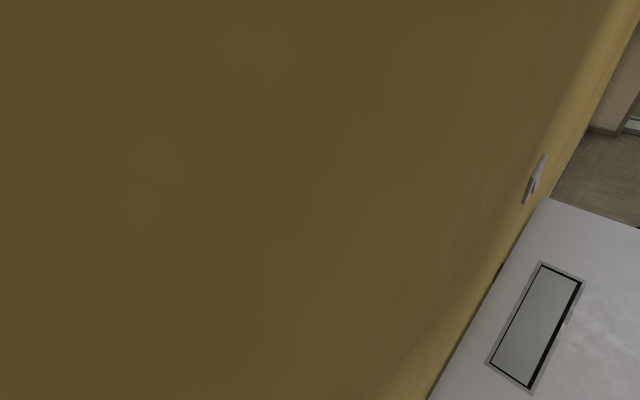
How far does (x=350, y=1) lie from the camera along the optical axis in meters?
0.10

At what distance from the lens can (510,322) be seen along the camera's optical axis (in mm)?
1016

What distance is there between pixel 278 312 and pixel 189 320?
0.04m

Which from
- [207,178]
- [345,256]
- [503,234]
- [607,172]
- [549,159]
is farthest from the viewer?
[607,172]

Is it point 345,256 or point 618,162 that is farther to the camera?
point 618,162

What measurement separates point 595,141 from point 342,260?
8.316 feet

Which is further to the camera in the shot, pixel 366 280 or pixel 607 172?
pixel 607 172

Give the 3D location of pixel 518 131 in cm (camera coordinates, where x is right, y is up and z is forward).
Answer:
(23.7, 8.2, 37.4)

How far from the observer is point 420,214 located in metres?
0.23

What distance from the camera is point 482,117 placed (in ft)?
0.80

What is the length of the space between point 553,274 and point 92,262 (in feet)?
4.25

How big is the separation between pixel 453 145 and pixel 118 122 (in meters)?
0.21

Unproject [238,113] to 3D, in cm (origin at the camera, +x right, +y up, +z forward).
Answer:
(-2.1, 2.2, 8.2)

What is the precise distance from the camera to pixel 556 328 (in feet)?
3.17

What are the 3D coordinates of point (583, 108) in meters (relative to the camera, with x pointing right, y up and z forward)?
(0.896, 0.311, 1.067)

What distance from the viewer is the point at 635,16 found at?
114.2 cm

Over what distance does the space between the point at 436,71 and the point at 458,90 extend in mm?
39

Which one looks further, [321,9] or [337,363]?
[337,363]

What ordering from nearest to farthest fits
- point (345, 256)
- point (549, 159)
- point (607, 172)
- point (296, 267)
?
point (296, 267), point (345, 256), point (549, 159), point (607, 172)

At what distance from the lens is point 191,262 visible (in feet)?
0.29

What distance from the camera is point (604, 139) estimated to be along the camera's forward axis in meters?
1.96

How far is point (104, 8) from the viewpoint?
2.12 inches
